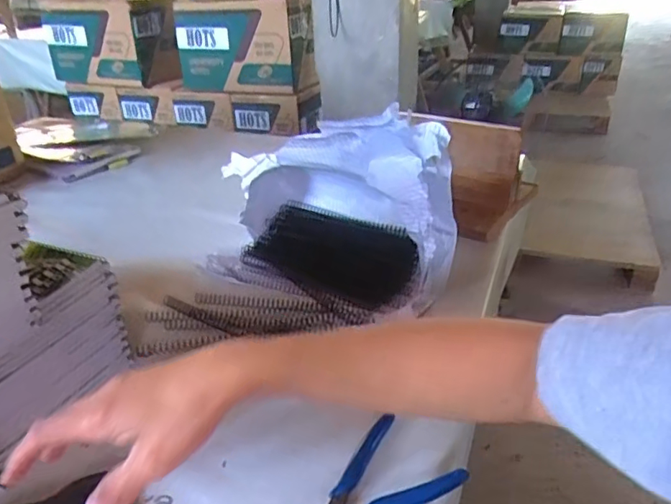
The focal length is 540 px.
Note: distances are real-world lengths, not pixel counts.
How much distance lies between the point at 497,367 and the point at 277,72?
1506 millimetres

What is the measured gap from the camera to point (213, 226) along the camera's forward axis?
83.1 centimetres

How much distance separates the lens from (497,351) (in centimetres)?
33.6

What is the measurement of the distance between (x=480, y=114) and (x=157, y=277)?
1.343 m

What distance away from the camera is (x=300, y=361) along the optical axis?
0.322m

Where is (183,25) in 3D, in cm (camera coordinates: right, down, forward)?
(-48.5, -72.0, 171.9)

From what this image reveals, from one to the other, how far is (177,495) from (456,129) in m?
0.590

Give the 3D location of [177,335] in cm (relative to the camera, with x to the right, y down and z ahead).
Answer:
(-16.6, 8.8, 56.6)

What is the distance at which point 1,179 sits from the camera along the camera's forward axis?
1.005 metres

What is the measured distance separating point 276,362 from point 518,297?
1.775 metres

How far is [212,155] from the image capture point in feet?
3.173

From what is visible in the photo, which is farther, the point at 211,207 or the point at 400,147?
the point at 211,207

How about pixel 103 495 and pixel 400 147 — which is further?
pixel 400 147

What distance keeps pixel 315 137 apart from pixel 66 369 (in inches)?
13.77

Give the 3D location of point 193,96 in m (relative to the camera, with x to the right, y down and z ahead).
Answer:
(-0.488, -0.531, 1.851)

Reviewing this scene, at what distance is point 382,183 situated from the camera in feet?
1.999

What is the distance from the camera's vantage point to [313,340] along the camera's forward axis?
335mm

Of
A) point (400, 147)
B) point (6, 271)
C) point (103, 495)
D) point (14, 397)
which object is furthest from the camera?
point (400, 147)

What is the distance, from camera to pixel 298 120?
5.822 feet

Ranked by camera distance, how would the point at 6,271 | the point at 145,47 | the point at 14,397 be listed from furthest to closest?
the point at 145,47, the point at 14,397, the point at 6,271

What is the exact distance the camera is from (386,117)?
581 mm

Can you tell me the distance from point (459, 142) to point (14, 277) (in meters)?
0.594

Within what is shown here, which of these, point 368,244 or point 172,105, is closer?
point 368,244
